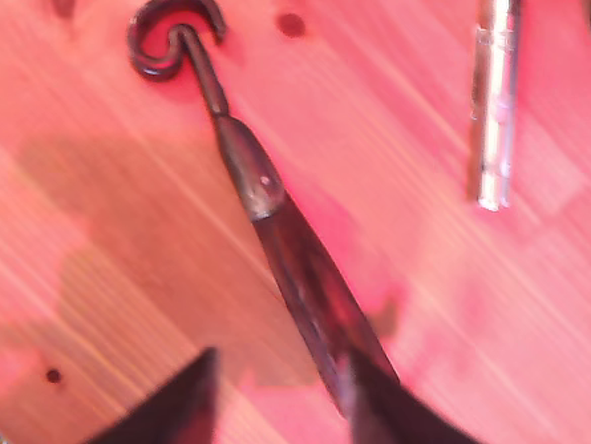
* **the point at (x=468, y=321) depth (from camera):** 11.6 inches
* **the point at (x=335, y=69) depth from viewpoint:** 11.5 inches
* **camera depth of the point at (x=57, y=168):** 10.6 inches
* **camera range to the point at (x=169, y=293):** 10.7 inches
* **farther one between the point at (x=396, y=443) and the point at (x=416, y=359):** The point at (x=416, y=359)
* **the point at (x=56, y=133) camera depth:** 10.6 inches
